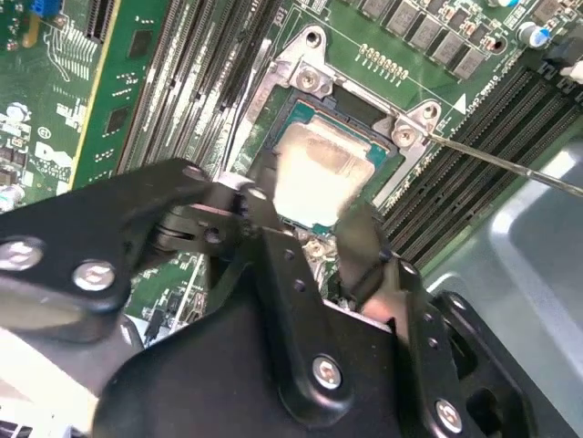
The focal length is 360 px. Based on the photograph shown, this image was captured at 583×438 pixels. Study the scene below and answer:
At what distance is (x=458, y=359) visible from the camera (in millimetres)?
101

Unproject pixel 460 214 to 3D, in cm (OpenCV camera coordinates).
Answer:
(8.4, -0.1, 17.6)

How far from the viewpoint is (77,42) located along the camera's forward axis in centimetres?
13.3

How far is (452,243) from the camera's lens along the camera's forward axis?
0.612 ft

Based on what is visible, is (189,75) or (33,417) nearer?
(189,75)

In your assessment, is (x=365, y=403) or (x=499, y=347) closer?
(x=365, y=403)

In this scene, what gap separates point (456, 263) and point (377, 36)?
0.12m

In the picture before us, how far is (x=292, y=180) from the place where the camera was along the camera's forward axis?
0.16 meters

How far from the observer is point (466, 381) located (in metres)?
0.10

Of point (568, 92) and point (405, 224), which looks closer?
point (568, 92)

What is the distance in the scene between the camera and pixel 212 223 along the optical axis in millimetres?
100

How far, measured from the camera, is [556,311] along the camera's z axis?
136 mm

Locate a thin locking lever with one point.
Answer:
(493, 160)

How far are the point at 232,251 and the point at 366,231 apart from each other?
0.196 feet

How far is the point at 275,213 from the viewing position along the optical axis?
0.360 ft

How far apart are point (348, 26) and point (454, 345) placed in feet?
0.37

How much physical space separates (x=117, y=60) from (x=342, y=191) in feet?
0.32

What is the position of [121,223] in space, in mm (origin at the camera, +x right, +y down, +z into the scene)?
(-35, 1, 75)
